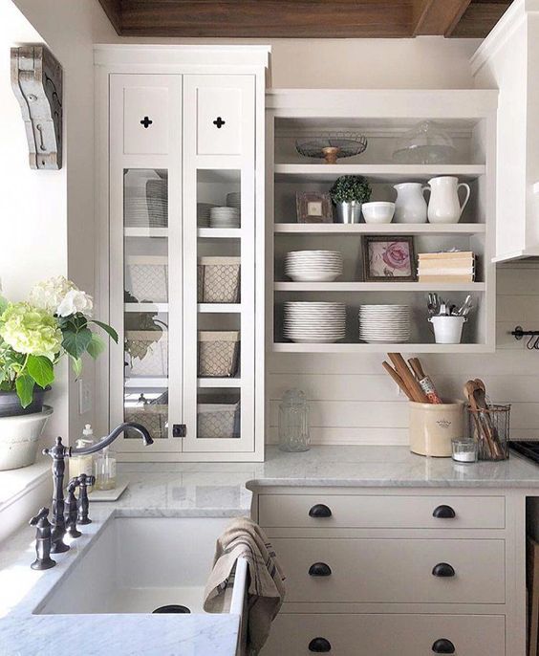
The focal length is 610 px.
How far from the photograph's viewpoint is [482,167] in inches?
96.9

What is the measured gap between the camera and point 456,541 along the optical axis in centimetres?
218

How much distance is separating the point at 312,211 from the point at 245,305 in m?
0.51

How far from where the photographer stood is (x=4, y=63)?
1924 millimetres

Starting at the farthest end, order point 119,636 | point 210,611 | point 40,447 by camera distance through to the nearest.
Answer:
1. point 40,447
2. point 210,611
3. point 119,636

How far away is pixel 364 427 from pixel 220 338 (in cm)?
81

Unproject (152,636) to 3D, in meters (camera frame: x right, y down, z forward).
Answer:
(-0.21, 0.56, 1.11)

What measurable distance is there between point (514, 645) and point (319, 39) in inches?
101

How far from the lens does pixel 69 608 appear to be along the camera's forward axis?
1.46m

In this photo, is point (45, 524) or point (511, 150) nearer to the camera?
point (45, 524)

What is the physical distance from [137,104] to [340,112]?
0.80 metres

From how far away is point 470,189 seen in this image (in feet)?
8.68

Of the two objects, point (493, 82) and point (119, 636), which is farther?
point (493, 82)

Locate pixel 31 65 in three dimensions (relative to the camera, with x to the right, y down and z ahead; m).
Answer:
(-0.69, -0.75, 1.76)

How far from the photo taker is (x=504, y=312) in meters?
2.70

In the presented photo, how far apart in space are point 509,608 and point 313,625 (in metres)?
0.69

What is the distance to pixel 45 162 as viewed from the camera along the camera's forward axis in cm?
196

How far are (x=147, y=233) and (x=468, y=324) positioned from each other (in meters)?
1.38

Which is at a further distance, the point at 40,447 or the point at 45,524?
the point at 40,447

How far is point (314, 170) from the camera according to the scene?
2.47m

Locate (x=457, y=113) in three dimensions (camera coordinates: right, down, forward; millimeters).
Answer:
(749, -855, 2445)

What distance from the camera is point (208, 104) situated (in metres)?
2.35

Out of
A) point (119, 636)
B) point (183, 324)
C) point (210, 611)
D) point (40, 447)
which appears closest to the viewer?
point (119, 636)
